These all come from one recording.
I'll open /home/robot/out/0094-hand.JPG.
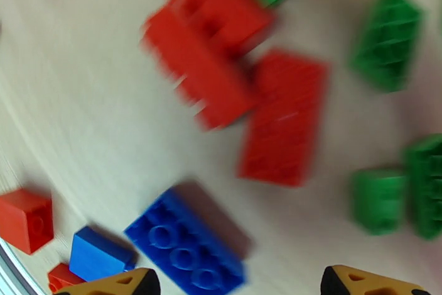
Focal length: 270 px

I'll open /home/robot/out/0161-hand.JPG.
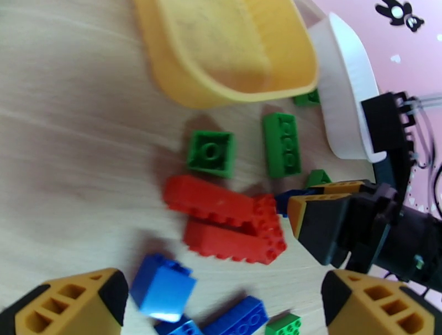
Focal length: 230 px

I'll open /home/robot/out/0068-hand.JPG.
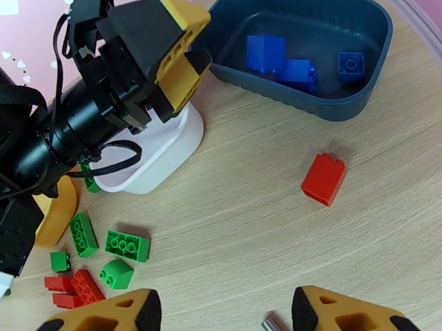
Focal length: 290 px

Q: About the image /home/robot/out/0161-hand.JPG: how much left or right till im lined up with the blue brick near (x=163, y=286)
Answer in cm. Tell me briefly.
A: Maybe 4 cm to the left.
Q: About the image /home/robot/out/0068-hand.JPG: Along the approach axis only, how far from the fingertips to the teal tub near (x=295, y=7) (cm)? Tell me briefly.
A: Approx. 35 cm.
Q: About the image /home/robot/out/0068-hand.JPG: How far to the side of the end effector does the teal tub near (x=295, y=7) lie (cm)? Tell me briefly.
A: Should be 10 cm to the right.
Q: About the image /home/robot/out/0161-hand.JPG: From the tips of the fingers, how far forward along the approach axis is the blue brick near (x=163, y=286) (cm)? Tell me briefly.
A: 3 cm along the approach axis.
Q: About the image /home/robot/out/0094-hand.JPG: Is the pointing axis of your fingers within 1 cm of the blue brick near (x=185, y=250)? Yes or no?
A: no
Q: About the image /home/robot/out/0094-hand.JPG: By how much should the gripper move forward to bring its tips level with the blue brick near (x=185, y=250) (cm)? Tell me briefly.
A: Looks like 3 cm.
